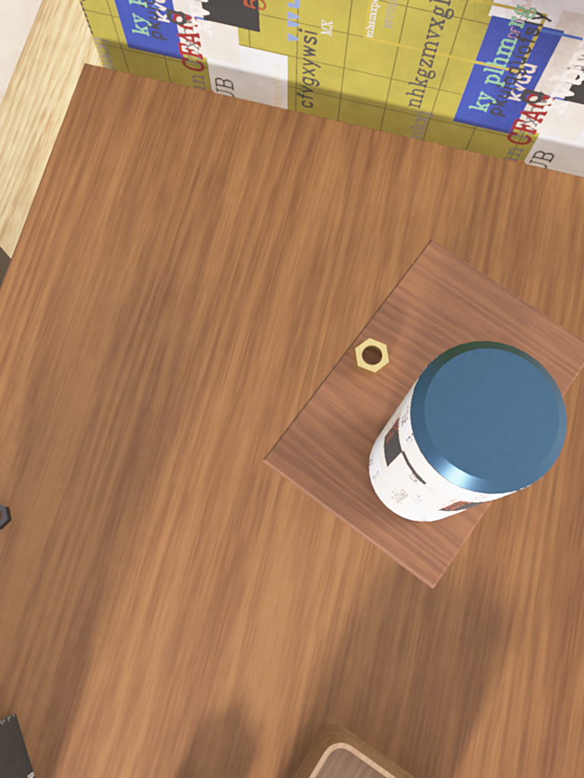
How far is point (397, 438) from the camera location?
0.28 meters

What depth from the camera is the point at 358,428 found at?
38.2cm

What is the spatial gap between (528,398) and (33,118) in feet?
5.08

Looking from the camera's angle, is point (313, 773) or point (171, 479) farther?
point (171, 479)

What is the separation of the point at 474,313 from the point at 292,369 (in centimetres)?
27.5

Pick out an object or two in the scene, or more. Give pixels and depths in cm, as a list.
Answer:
- can (469, 432): 24.5 cm

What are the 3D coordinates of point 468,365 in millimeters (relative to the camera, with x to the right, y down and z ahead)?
(60, -8, 251)

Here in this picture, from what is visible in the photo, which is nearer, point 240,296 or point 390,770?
point 390,770

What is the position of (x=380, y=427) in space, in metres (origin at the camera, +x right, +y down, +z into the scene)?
(0.046, 0.020, 0.382)

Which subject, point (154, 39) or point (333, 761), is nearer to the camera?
point (333, 761)

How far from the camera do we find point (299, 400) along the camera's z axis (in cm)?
64.8

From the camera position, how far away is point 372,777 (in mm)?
573

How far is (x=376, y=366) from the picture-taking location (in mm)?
381

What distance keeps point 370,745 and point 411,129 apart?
1.917ft

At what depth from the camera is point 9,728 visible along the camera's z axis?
0.56 metres

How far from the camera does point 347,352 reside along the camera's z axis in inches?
15.43

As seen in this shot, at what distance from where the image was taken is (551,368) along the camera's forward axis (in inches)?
15.39

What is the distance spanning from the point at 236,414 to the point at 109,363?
12.1 cm
